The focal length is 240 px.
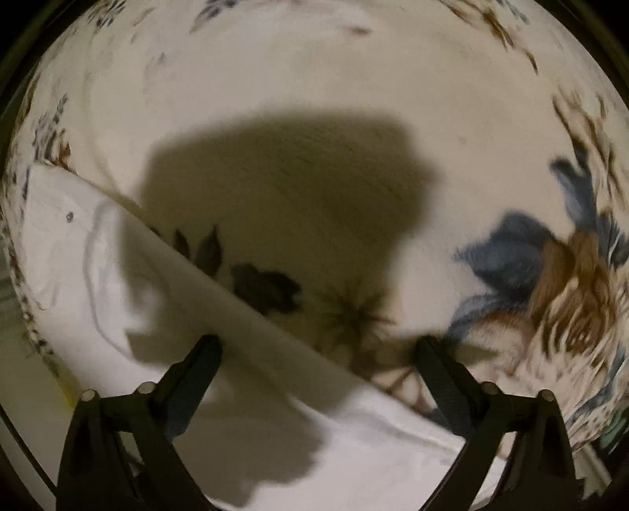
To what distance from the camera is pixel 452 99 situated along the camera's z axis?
92 mm

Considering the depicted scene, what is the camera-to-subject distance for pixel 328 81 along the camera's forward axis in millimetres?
101

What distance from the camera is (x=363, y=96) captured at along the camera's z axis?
0.326 ft

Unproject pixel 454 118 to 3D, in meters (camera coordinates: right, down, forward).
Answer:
(0.072, -0.078, 0.094)

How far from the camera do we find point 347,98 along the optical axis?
0.10m

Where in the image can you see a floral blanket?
(531,275)

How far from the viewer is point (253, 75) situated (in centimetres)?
10.6

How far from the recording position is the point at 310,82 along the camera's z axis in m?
0.10

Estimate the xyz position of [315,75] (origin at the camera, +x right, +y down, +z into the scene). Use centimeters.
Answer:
(-0.1, -10.5, 10.1)

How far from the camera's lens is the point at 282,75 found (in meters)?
0.10

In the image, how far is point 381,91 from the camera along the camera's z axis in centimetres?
9.8
